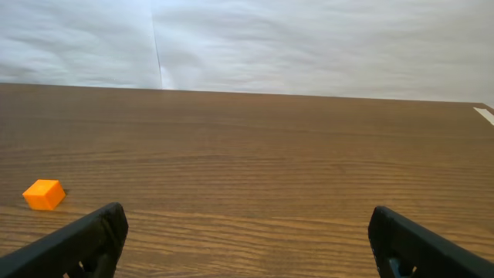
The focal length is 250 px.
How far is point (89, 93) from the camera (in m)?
0.61
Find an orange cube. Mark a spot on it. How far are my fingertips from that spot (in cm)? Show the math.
Where the fingertips would meet: at (246, 219), depth ≈ 9.9 cm
Orange cube: at (43, 194), depth ≈ 29.8 cm
Ahead = object depth - fingertip depth = 29.8 - 9.9 = 19.9 cm
Right of the fingertips ≈ -24.1 cm
Down from the fingertips ≈ 3.2 cm
Distance = sqrt(ahead^2 + right^2 + down^2) = sqrt(19.9^2 + (-24.1)^2 + 3.2^2) = 31.4 cm
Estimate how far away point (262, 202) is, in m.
0.33
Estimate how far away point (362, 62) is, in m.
0.57
